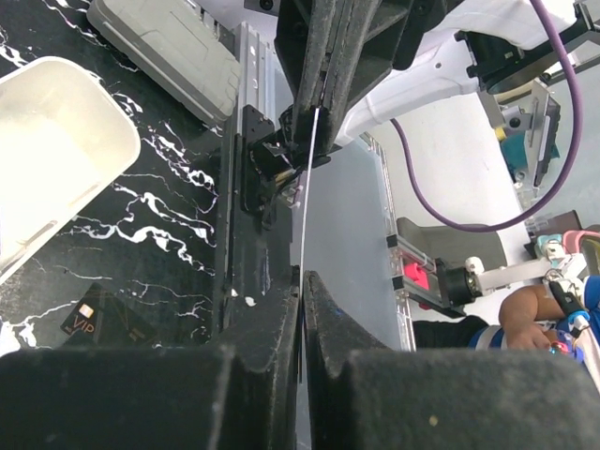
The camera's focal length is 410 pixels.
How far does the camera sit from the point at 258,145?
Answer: Its depth is about 619 millimeters.
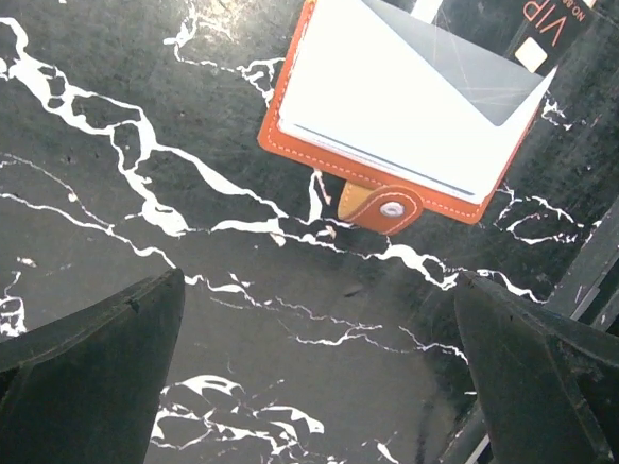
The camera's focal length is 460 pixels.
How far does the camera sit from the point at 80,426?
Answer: Its depth is about 90 millimeters.
